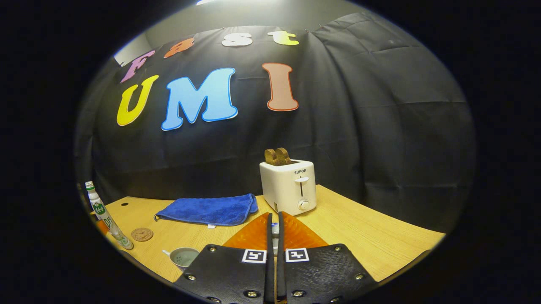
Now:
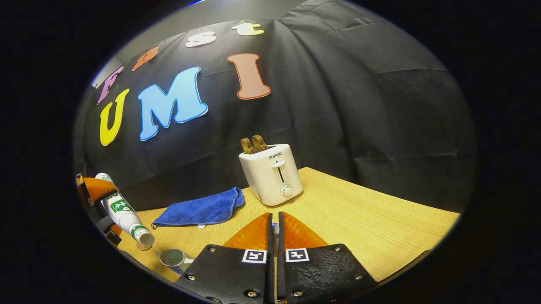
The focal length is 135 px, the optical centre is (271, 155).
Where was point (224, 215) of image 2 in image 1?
[238, 219]
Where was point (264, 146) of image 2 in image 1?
[288, 160]
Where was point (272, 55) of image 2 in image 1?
[304, 69]
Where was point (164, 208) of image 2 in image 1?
[170, 200]
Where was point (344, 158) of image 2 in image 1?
[356, 182]
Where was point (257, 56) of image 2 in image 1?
[290, 68]
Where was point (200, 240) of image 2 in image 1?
[209, 240]
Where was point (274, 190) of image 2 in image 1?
[292, 202]
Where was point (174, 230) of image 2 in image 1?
[179, 226]
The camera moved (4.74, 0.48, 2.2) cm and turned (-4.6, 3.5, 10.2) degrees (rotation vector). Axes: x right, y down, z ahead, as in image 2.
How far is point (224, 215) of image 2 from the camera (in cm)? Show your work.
Match in image 1: (238, 219)
Lens distortion: too large to triangulate
Depth: about 30.8 cm
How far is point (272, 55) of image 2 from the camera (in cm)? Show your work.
Match in image 1: (304, 69)
Lens distortion: too large to triangulate
Depth: about 56.8 cm
